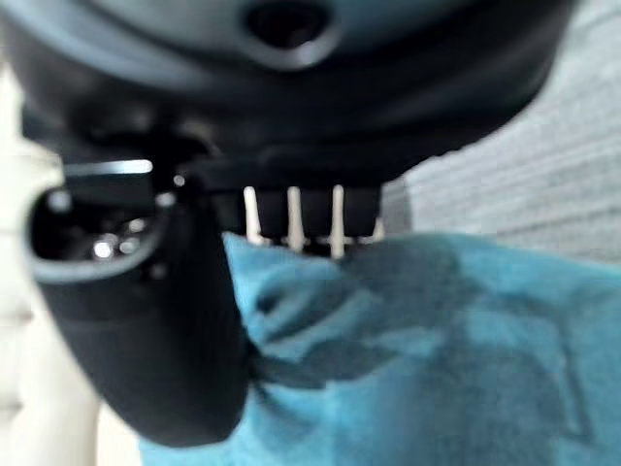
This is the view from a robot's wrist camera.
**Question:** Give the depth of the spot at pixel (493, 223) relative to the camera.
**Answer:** 52.1 cm

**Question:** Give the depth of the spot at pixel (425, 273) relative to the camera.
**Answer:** 11.4 cm

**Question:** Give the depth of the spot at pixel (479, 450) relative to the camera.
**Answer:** 8.3 cm

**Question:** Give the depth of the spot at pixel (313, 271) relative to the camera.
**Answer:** 11.4 cm

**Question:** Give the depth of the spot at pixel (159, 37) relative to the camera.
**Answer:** 4.2 cm

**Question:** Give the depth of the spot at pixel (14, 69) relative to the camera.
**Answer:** 4.6 cm

